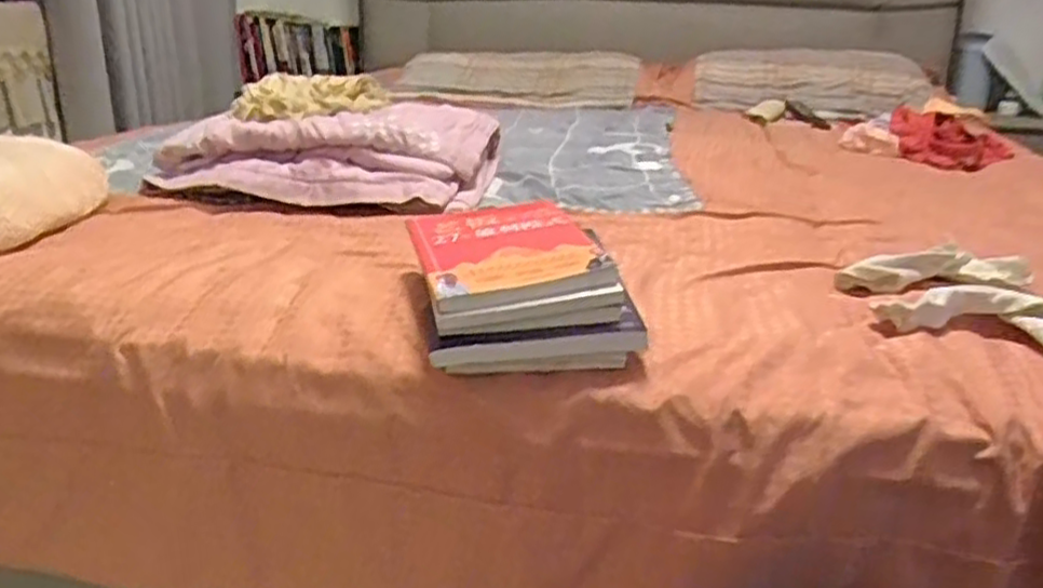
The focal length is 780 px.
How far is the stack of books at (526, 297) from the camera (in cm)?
68.5
